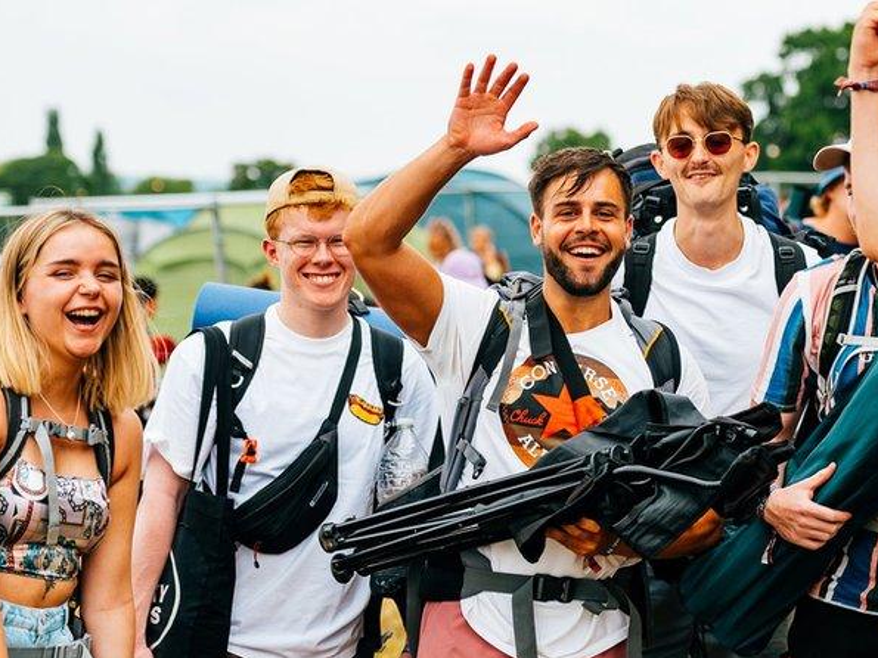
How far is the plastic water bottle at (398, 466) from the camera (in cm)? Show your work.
Edges: (401, 417), (382, 505)
Actual size ≈ 26.8 cm
Apparent size = √((401 - 382)² + (505 - 417)²) = 90 px
Focal length ≈ 1430 px
Depth = focal length × actual size / apparent size = 1430 × 26.8 / 90 = 425.8 cm
